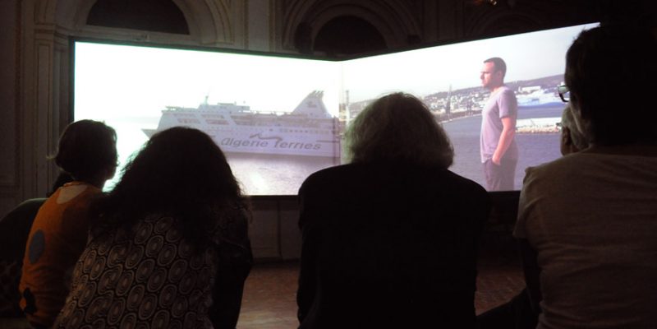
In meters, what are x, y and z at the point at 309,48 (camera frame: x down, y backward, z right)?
(-1.22, -6.94, -0.20)

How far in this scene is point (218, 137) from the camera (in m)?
6.05

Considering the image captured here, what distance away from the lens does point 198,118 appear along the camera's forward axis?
19.5ft

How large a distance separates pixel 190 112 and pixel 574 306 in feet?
16.3

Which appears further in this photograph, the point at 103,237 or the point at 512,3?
the point at 512,3

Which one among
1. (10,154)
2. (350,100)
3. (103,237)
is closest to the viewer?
(103,237)

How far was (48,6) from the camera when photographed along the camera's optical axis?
5668 millimetres

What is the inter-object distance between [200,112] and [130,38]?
3.49 feet

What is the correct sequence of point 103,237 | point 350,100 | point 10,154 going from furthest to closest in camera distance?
point 350,100 > point 10,154 > point 103,237

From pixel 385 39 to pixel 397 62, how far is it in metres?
1.31

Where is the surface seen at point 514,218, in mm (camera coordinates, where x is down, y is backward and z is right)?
(532, -6559, 1840)

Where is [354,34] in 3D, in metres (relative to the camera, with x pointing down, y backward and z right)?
(-1.47, -7.55, 0.29)

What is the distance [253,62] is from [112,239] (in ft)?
15.2

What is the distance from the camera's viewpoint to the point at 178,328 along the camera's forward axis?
1.67 m

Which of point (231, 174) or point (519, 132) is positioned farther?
point (519, 132)

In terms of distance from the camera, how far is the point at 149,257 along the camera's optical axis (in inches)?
65.8

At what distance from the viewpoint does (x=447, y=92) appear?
6133mm

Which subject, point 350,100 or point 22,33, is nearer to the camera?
point 22,33

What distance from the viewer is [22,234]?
262cm

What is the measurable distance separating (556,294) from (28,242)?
1600 mm

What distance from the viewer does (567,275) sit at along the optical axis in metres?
1.29

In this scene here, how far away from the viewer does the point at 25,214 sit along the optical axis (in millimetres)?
2615

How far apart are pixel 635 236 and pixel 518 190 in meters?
4.55
